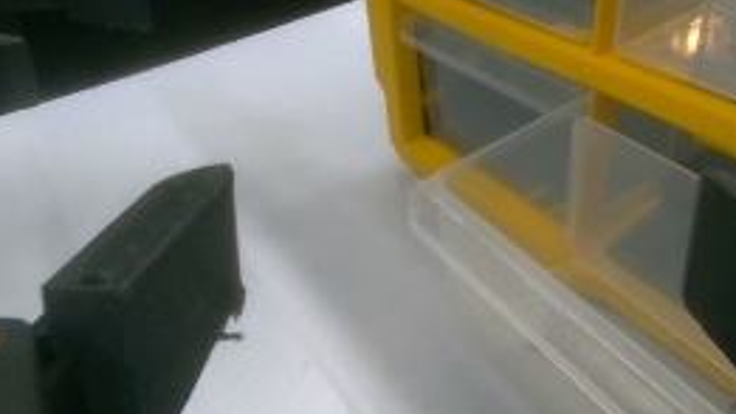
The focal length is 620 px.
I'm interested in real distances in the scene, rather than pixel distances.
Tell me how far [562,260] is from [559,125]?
7.6 cm

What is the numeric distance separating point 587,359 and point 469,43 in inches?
6.67

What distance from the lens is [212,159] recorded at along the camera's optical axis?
1.362ft

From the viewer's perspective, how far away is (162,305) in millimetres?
73

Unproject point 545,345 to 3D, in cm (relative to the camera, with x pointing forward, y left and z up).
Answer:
(15.6, -4.5, -3.5)

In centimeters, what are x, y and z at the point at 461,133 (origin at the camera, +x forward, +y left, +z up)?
(33.0, -5.1, 4.0)

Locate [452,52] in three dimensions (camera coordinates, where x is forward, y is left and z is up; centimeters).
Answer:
(28.5, -4.0, 7.4)

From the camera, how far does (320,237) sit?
34.2 centimetres

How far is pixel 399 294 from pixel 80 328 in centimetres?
24.4

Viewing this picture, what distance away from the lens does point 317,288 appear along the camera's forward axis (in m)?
0.313

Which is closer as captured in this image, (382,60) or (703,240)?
(703,240)

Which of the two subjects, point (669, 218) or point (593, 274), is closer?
point (669, 218)

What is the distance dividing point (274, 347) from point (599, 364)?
0.175 meters

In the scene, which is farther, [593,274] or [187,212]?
[593,274]

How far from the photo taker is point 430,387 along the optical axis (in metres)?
0.263

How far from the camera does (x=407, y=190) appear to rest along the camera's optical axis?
0.364 m

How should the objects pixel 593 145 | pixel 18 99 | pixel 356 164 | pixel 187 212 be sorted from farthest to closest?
pixel 356 164, pixel 593 145, pixel 18 99, pixel 187 212

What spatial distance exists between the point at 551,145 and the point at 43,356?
7.58 inches

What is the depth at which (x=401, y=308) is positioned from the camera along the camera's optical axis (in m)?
0.297

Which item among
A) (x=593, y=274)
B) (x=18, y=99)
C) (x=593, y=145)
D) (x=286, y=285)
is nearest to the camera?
(x=18, y=99)

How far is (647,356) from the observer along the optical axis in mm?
139

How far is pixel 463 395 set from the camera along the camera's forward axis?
0.258 metres

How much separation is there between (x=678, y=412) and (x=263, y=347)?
0.642 ft
